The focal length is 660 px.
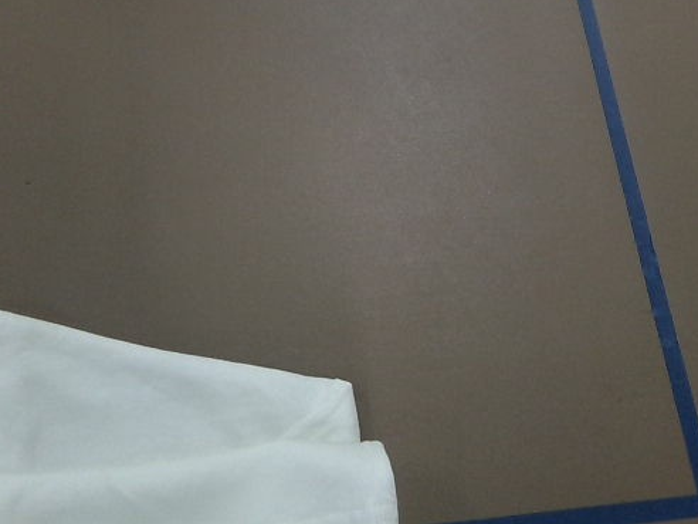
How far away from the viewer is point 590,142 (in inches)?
14.65

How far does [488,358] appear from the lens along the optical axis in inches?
12.76

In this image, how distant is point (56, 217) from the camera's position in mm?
335

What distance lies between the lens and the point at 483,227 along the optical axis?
1.144 ft

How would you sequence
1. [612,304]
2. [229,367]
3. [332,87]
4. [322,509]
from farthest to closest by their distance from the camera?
[332,87]
[612,304]
[229,367]
[322,509]

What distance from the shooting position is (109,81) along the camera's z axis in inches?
14.34

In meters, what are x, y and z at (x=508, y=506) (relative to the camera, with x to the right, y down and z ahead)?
(0.073, 0.112, 0.301)

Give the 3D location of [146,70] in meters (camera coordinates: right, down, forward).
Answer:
(-0.112, -0.107, 0.368)

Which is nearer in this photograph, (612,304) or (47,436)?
(47,436)

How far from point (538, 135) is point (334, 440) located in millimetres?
204

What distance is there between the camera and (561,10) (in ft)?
1.326

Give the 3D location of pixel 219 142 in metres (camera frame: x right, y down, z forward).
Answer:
(-0.070, -0.064, 0.356)

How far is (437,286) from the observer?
33.6 centimetres

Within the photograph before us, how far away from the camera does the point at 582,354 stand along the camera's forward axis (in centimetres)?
32.8

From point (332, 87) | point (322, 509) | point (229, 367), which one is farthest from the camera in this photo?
point (332, 87)

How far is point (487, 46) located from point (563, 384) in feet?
0.669

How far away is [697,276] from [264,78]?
0.262 metres

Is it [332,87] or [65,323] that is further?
[332,87]

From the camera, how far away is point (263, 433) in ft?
1.000

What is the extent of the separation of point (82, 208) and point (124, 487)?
0.139 metres

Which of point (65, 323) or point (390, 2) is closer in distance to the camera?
point (65, 323)

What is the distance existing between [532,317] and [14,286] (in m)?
0.255

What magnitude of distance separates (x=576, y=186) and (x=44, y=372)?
288mm
